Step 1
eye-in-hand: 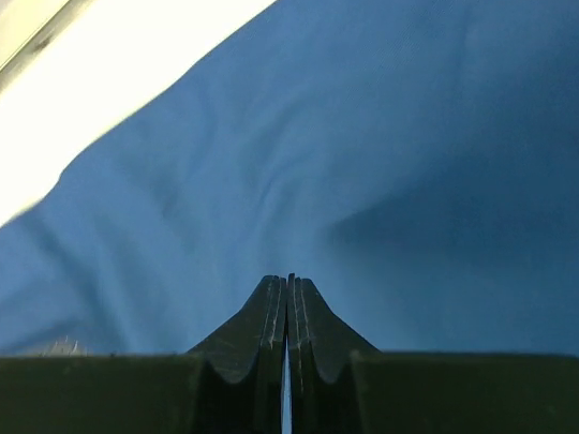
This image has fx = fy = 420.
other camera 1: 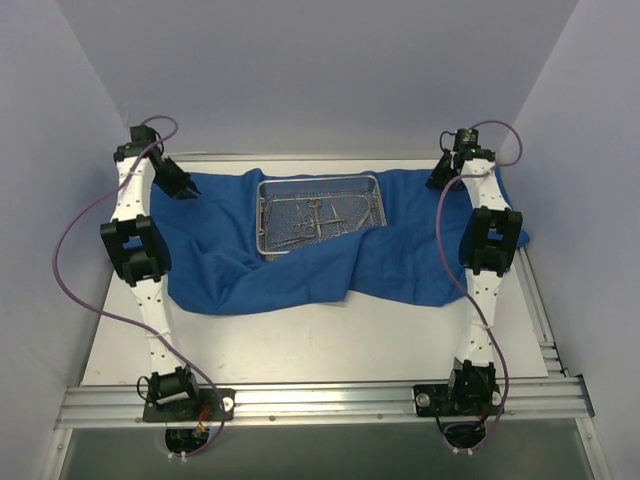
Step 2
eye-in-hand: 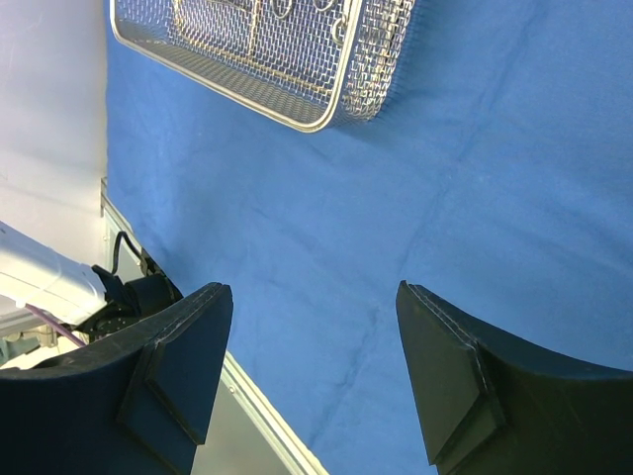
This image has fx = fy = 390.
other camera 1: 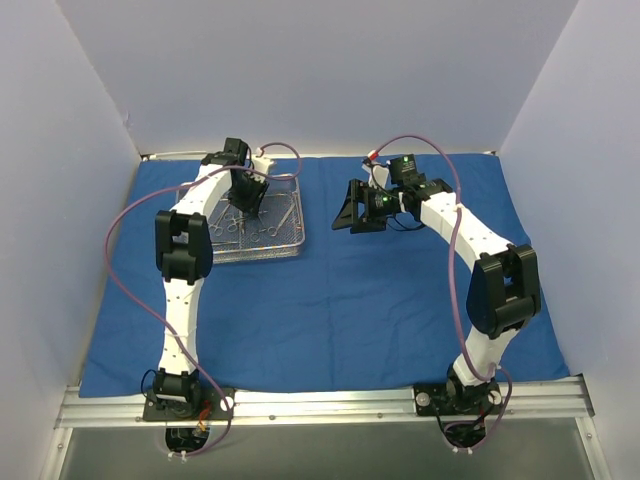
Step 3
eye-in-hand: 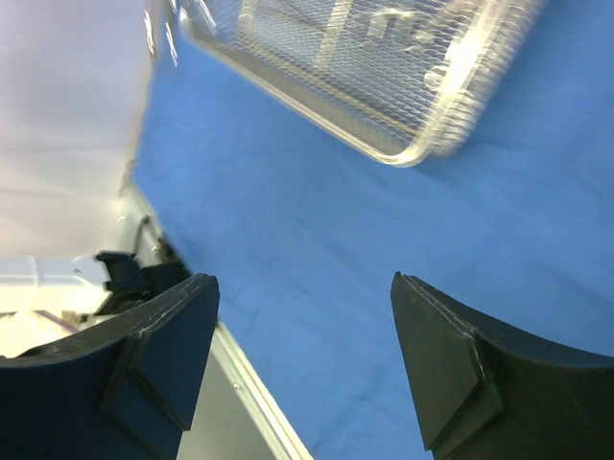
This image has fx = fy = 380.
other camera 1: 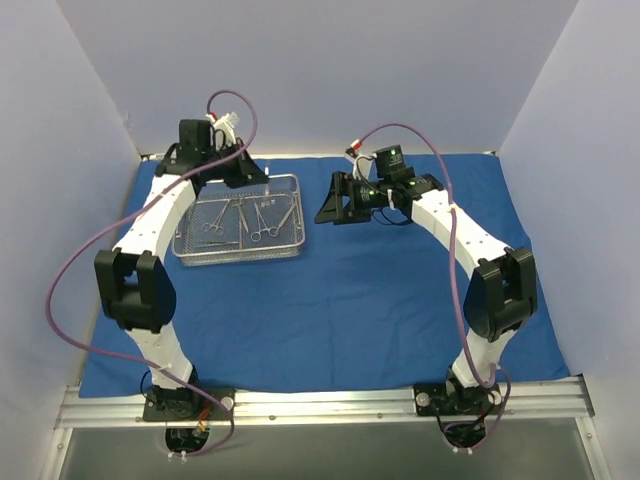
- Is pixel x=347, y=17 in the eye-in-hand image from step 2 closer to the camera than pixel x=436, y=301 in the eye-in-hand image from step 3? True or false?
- False.
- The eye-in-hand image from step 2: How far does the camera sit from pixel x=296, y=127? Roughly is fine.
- 26 cm.
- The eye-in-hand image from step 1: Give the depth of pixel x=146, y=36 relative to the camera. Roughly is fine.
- 17 cm.
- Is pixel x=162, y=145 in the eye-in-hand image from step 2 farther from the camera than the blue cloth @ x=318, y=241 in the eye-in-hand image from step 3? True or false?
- True.
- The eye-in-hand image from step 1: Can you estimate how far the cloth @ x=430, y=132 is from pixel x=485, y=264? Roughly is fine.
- 5 cm.
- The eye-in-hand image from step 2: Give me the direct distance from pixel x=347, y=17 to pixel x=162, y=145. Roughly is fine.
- 39 cm.
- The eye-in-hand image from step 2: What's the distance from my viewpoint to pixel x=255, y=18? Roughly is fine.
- 36 cm.
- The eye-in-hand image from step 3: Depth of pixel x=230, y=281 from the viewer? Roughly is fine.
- 52 cm.
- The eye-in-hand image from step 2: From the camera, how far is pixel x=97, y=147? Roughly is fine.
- 72 cm.
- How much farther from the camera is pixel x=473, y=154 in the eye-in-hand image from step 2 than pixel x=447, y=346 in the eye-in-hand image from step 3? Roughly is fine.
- 16 cm.
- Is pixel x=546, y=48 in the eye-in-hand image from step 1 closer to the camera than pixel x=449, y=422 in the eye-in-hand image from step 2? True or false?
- False.
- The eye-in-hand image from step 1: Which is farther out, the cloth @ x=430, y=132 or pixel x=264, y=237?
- Pixel x=264, y=237.
